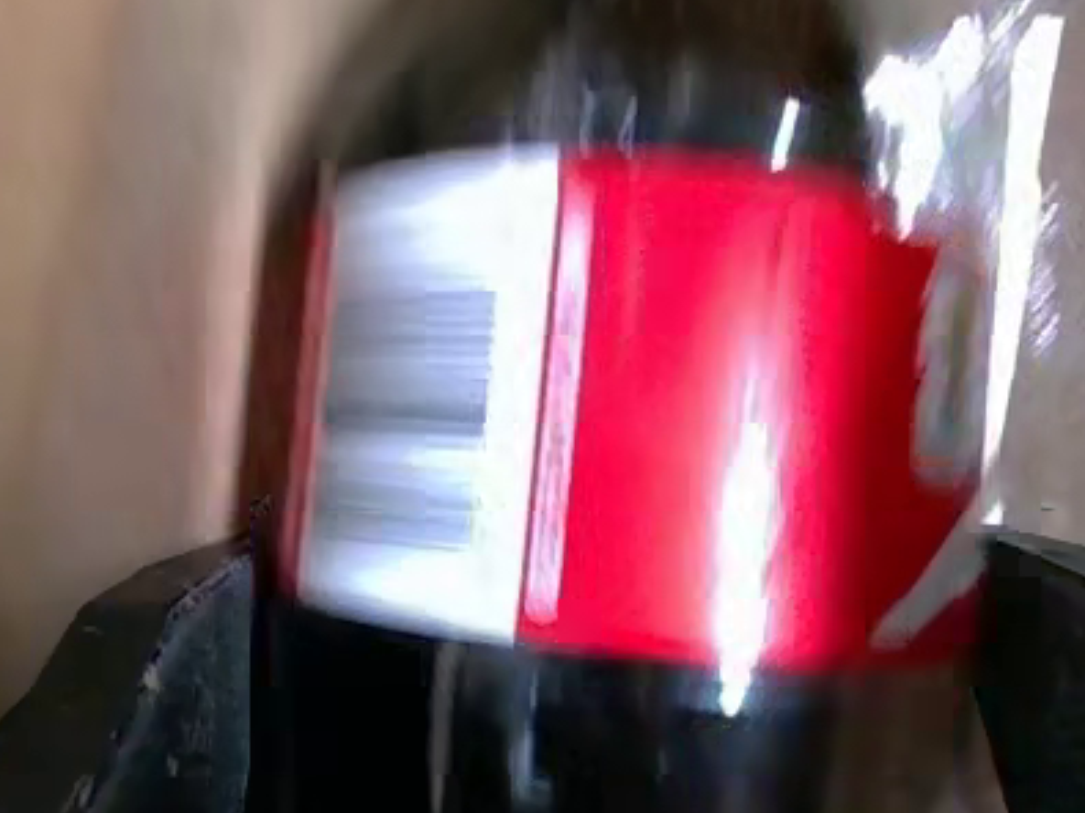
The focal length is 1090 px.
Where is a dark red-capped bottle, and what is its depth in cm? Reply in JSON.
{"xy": [619, 644], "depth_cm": 7.3}
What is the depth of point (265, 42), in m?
0.108
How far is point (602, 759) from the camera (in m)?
0.073
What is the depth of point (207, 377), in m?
0.103
